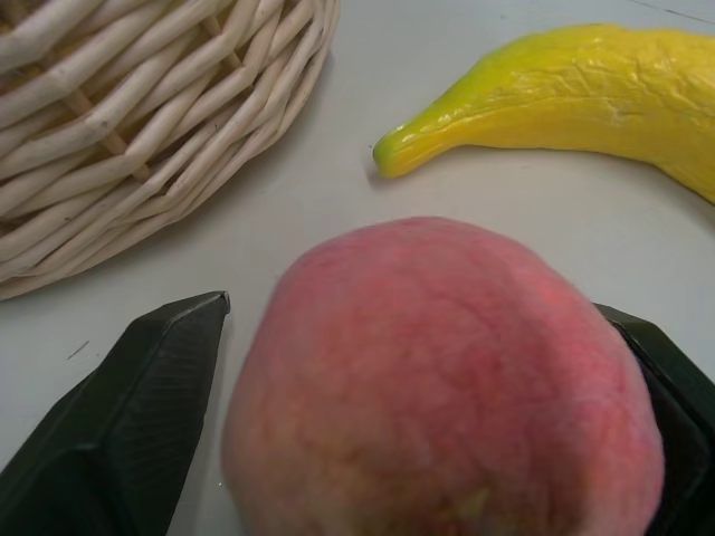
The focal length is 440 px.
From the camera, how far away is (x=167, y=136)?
0.312 feet

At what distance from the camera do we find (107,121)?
82 mm

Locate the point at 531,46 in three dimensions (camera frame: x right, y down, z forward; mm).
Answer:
(49, -60, 119)

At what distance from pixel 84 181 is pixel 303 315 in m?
0.06

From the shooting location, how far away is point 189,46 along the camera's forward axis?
0.295 feet

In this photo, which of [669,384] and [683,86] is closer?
[669,384]

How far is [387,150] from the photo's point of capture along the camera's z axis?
0.401 ft

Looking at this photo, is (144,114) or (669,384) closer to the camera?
(669,384)

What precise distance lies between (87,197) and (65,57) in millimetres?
30

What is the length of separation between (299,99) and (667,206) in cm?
11.0

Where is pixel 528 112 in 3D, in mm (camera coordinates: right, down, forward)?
(49, -43, 121)

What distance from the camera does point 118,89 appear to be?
0.269 ft

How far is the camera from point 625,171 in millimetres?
132

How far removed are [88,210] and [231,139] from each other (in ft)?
0.12

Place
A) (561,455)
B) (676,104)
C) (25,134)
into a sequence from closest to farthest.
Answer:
(561,455) → (25,134) → (676,104)

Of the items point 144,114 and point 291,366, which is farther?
point 144,114

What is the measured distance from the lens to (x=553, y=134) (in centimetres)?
12.6

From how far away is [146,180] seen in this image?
0.10 metres

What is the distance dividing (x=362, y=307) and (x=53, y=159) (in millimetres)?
69

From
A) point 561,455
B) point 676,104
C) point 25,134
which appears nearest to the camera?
point 561,455

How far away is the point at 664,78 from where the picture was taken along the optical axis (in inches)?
4.30

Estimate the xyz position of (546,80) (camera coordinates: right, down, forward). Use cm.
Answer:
(5.2, -4.9, 11.6)

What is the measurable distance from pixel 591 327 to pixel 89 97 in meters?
0.09
